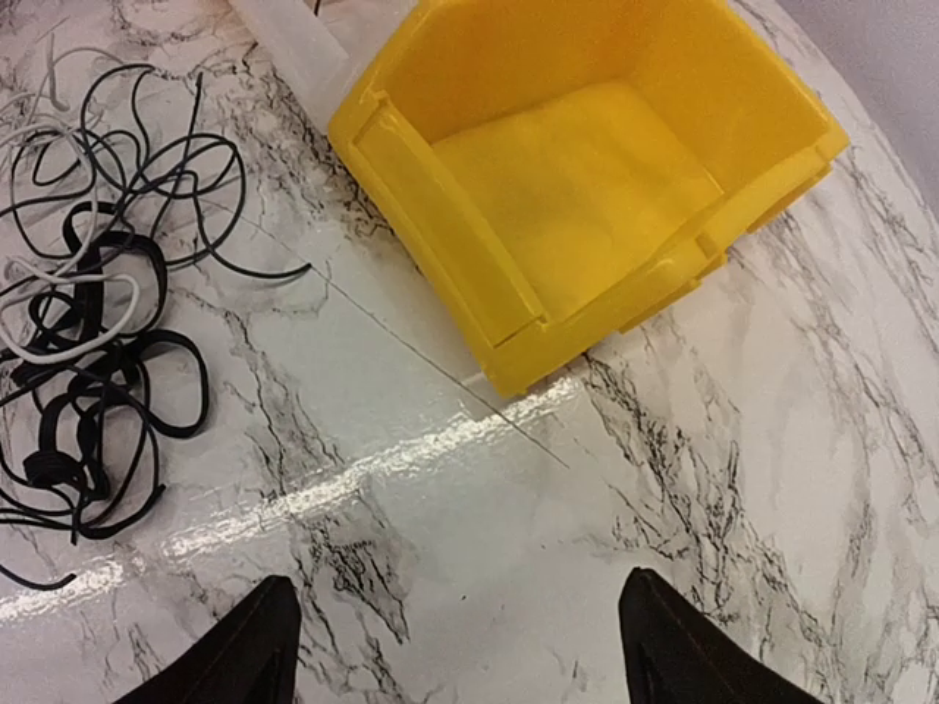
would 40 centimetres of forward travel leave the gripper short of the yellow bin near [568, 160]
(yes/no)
No
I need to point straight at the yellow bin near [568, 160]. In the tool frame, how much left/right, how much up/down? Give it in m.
right 0.051, then up 0.070
